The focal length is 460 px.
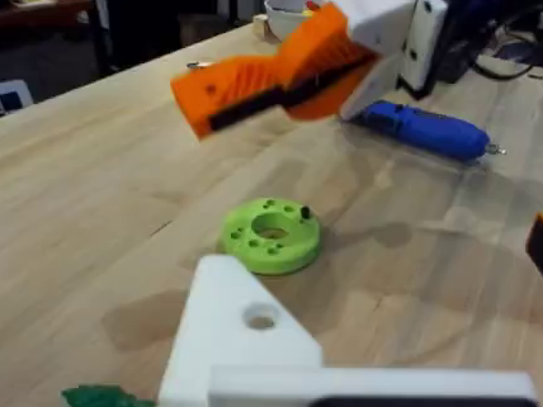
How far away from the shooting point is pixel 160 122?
0.618m

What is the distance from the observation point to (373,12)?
0.273 meters

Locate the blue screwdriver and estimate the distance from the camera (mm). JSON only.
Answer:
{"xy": [424, 128], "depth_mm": 549}

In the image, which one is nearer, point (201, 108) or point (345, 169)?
point (201, 108)

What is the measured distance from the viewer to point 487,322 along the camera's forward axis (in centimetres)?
35.3

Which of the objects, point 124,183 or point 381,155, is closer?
point 124,183

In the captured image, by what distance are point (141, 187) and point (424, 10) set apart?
334 mm

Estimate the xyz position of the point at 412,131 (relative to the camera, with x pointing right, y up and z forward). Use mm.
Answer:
(175, 90, 558)

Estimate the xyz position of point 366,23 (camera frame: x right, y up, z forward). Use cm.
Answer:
(5.7, 10.8, 27.2)

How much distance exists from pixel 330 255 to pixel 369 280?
0.145 feet

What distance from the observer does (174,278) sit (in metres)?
0.392

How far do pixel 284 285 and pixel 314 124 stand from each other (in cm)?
29.7

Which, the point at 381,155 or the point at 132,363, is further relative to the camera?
the point at 381,155

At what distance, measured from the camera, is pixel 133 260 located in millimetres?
410

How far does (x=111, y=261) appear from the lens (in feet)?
1.341

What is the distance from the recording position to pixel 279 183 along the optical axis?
50.9 centimetres

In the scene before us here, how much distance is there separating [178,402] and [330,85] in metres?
0.239

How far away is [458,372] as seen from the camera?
0.103 m
